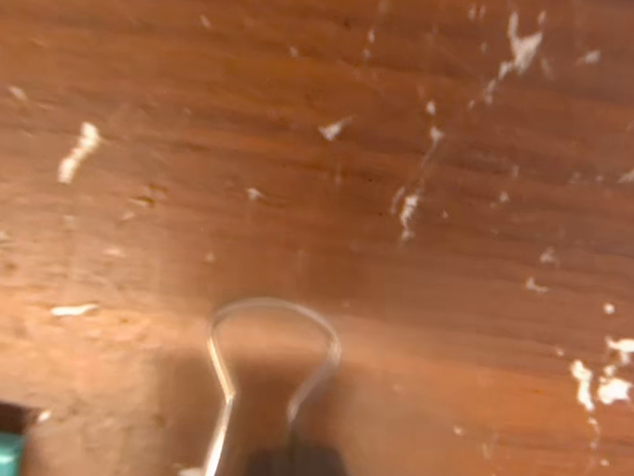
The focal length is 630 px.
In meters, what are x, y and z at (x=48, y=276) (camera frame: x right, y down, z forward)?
(-0.057, 0.007, 0.129)

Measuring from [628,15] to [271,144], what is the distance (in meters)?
0.073

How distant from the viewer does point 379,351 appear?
0.462 feet

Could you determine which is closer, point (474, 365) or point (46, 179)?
point (46, 179)

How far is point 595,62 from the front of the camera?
0.126 meters

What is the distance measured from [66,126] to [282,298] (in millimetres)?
55

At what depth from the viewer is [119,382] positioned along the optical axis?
0.138 metres

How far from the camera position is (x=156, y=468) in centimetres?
14.5

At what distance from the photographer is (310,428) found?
0.145 metres

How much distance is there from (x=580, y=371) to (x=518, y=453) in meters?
0.021

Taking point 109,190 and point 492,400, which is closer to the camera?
point 109,190

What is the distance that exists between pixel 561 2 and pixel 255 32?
5.9cm

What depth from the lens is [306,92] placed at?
12.2 centimetres

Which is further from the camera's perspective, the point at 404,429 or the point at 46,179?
the point at 404,429

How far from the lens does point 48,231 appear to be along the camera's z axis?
0.126 meters

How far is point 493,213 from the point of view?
5.27 inches

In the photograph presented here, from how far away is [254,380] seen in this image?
14.0 cm

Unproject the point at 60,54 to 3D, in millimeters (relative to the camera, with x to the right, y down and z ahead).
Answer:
(-50, -33, 115)

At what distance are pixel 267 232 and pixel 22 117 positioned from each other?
5.4 cm

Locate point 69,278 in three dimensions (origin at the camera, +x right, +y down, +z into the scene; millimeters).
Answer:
(-52, 8, 130)

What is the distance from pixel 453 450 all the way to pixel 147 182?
3.37 inches
